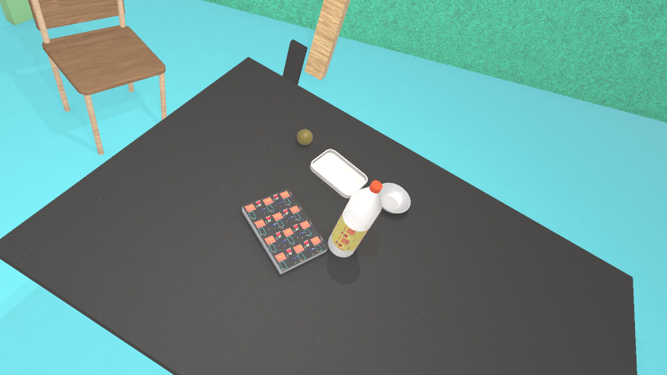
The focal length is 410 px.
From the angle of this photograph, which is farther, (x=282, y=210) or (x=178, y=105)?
(x=178, y=105)

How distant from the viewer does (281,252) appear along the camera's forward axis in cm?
116.6

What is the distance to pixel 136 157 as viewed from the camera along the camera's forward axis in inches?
49.38

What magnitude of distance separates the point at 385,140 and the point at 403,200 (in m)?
0.301

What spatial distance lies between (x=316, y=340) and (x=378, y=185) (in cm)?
43.8

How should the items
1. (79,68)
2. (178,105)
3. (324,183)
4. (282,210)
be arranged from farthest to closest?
(178,105), (79,68), (324,183), (282,210)

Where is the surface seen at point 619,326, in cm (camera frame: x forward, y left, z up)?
(138.4, -96.9, -47.0)

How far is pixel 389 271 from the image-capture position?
1.260 metres

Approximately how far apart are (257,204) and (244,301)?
29.6cm

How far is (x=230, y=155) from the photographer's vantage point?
4.456 feet

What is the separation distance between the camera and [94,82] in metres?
1.945

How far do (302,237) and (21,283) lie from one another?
1.396 meters

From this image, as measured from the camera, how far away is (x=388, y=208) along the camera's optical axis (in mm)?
1406

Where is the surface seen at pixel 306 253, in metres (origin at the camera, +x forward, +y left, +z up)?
(1.187, 0.079, -0.191)

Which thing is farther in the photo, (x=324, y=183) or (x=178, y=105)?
(x=178, y=105)

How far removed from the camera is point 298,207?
1.277 m

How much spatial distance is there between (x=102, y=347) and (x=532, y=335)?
65.19 inches

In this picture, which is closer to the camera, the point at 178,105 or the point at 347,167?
the point at 347,167

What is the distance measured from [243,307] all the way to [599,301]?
1218 millimetres

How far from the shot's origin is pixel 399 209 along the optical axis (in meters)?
1.413

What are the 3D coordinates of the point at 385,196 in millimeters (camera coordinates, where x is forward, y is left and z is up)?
(1438, -185, -30)

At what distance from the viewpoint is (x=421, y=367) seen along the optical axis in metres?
1.106

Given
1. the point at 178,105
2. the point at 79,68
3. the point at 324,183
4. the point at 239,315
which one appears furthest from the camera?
the point at 178,105
